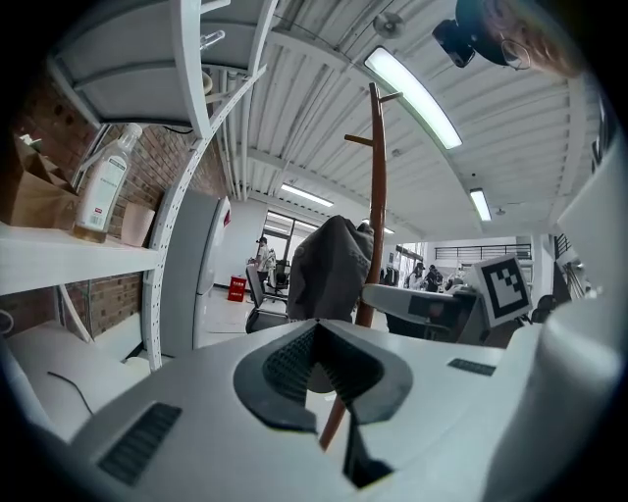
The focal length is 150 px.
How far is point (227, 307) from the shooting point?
7.962 feet

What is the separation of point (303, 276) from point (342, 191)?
3.237 m

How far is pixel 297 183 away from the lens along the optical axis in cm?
336.0

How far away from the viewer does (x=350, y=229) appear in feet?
0.796

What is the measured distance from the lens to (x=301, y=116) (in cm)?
159.3

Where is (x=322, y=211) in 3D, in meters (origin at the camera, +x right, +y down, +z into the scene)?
(0.233, -1.190, 4.590)

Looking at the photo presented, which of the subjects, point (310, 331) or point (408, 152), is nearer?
point (310, 331)

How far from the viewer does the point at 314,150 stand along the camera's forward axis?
2.211 metres

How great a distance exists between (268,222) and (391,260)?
3.799 meters

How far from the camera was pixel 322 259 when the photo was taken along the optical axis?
22.6 cm

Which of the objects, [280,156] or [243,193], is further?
[243,193]

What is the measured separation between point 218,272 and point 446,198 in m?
5.606

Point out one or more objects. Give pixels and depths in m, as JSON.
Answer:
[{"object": "pole", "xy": [377, 195], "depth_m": 0.286}, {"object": "cap", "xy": [329, 265], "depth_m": 0.214}]

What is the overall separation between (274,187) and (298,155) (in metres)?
1.448

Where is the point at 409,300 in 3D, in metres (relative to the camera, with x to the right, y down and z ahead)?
(0.097, 0.053, 0.133)

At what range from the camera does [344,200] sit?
361.2 centimetres

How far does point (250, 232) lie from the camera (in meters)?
3.877

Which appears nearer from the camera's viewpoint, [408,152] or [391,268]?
[408,152]
